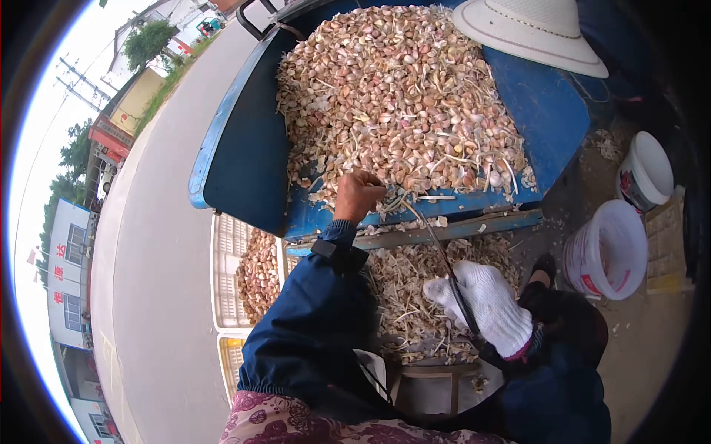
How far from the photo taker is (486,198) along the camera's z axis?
1.293ft

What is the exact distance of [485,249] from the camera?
69.1 centimetres

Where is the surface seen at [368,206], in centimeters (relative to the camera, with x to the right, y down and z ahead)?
(2.2, -3.5, 38.9)

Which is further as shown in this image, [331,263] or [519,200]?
[519,200]

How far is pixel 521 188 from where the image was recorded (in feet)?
1.22

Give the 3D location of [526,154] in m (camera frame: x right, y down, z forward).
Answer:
(0.374, -0.157, 0.376)

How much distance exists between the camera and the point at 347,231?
0.36 m

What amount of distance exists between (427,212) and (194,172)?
51.3cm

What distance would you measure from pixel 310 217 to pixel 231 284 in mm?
559

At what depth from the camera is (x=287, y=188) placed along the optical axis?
605mm

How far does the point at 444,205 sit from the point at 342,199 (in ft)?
0.67

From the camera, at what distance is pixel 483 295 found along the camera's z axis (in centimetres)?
21.0

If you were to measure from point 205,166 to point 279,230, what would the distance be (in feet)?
0.84

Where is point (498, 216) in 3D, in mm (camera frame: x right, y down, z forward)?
(280, -20, 383)

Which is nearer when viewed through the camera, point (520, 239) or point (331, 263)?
point (331, 263)

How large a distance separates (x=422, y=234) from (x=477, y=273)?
21.2 cm

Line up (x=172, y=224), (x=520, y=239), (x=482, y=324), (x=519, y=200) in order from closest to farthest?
(x=482, y=324) → (x=519, y=200) → (x=520, y=239) → (x=172, y=224)

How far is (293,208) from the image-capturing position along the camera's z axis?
583 millimetres

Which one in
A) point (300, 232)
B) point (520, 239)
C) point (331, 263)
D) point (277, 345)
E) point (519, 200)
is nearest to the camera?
point (277, 345)

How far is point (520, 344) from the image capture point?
168 millimetres

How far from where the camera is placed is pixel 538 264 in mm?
597

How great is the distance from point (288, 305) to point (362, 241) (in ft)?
0.77

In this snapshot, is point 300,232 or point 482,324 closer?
point 482,324
